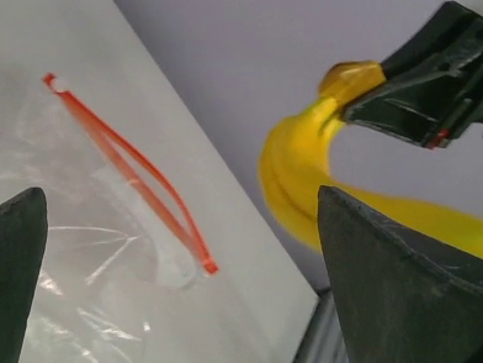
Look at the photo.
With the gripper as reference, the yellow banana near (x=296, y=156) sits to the right.
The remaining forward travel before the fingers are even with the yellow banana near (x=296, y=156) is 11.2cm.
